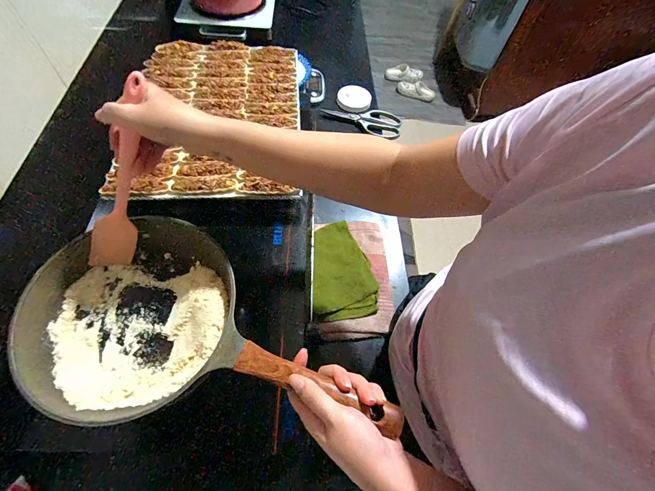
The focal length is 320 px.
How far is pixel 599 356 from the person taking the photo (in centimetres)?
19.9

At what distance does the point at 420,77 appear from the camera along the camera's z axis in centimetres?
224.6

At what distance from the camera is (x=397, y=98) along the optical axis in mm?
2163

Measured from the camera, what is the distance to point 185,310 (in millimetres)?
413

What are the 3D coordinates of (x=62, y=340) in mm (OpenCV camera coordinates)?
(-331, 118, 387)

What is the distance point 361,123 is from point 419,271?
82.1 cm

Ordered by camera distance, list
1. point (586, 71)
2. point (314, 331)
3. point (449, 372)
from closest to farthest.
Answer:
point (449, 372) → point (314, 331) → point (586, 71)

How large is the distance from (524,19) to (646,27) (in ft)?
1.895

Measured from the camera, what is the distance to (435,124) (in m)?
2.068

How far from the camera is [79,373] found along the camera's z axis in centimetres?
37.1

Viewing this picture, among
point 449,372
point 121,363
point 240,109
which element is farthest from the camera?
point 240,109

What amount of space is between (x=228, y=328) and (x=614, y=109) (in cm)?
38.2

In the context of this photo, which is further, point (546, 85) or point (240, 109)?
point (546, 85)

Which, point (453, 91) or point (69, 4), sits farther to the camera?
point (453, 91)

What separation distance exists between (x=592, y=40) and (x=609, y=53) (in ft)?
0.551

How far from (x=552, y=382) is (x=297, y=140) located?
30.9cm

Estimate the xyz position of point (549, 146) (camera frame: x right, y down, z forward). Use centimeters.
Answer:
(15.3, -6.9, 23.0)

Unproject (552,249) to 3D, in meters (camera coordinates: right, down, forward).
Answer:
(0.147, 0.002, 0.221)

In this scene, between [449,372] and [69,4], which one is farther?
[69,4]

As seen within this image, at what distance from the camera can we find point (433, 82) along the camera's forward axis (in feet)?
7.356

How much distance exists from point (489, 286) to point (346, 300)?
13.41 inches

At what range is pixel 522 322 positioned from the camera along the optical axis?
231 millimetres

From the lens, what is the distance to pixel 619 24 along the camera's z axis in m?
1.668
